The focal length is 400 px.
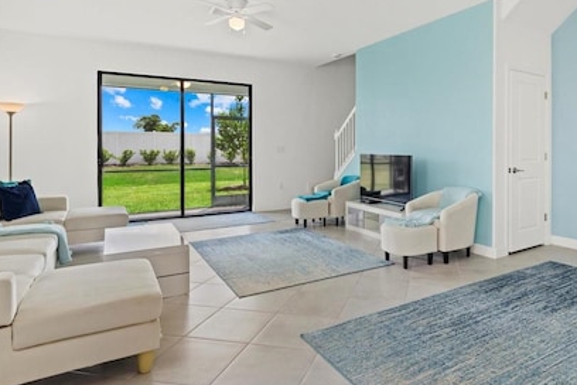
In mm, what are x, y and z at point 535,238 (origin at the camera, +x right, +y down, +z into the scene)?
(2954, 557, 4502)

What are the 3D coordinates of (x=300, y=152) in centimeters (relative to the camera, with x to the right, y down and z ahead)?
(28, -83, 810)

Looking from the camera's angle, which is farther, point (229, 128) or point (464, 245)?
point (229, 128)

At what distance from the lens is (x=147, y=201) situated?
7.52 metres

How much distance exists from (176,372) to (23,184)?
3.71 m

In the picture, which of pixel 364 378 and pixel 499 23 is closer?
pixel 364 378

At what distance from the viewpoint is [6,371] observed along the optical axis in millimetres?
2170

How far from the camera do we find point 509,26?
4030 millimetres

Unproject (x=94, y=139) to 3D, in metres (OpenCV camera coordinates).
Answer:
(-2.94, -0.87, 6.76)

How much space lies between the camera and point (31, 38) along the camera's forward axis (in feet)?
20.6

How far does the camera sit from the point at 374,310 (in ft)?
10.0

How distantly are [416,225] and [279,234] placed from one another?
2233 millimetres

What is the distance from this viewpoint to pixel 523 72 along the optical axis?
4.19 metres

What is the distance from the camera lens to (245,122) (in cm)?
776

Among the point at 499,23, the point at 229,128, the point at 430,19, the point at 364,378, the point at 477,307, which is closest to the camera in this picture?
the point at 364,378

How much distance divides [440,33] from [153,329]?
4.46 m

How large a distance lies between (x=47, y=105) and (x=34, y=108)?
16 centimetres

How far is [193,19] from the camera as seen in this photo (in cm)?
510

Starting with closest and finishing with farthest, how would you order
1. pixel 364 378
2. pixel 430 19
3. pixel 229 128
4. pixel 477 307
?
pixel 364 378 < pixel 477 307 < pixel 430 19 < pixel 229 128

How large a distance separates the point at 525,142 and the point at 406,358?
3.22 m

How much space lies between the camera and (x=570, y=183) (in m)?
4.33

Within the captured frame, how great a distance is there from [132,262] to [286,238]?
9.30 ft
